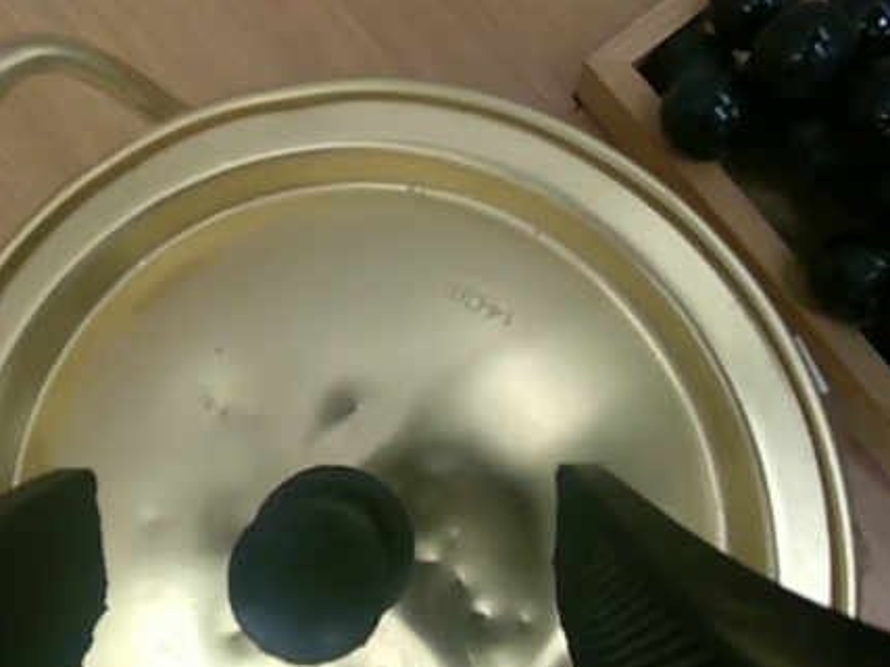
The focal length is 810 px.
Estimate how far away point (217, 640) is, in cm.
14.2
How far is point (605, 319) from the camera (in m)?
0.146
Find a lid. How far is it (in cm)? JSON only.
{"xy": [413, 286], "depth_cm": 15.1}
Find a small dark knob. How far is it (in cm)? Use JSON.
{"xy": [322, 563], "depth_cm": 11.6}
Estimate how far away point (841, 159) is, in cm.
17.0
